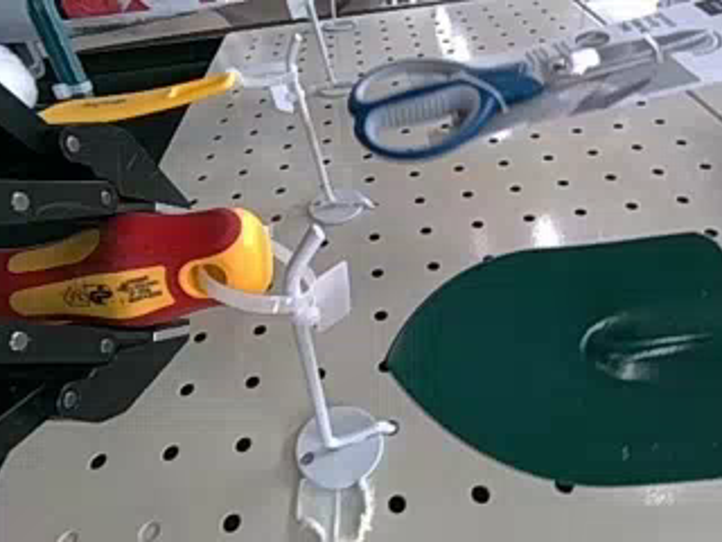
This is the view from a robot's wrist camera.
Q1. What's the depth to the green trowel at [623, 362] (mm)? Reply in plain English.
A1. From the viewpoint of this photo, the green trowel at [623, 362] is 111 mm away.

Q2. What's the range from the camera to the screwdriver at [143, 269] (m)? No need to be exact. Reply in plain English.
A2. The camera sees the screwdriver at [143, 269] at a depth of 0.12 m.

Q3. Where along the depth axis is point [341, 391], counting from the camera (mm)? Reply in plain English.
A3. From the viewpoint of this photo, point [341, 391] is 206 mm away.

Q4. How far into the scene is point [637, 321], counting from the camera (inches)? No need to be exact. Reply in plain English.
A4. Seen from the camera, point [637, 321] lies at a depth of 5 in.

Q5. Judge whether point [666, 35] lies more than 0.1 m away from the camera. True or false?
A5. true

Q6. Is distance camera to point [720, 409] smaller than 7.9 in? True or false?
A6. true

